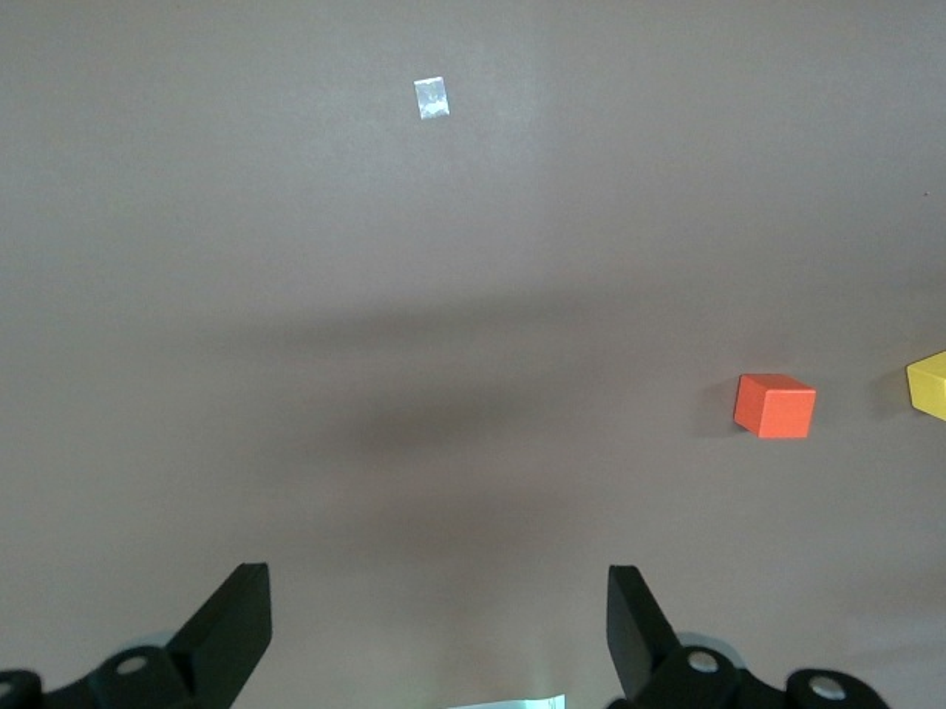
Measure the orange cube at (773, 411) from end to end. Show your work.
Actual size ≈ 6.6 cm
Endpoints: (769, 439), (779, 373)
Apparent size = sqrt((779 - 769)^2 + (439 - 373)^2) = 67 px
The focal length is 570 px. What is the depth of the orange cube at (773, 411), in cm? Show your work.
Depth = focal length * actual size / apparent size = 570 * 6.6 / 67 = 56.1 cm
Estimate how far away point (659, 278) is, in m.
0.53
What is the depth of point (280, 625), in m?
0.60
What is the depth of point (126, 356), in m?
0.51
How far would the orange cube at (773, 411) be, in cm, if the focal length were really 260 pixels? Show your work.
Depth = focal length * actual size / apparent size = 260 * 6.6 / 67 = 25.6 cm
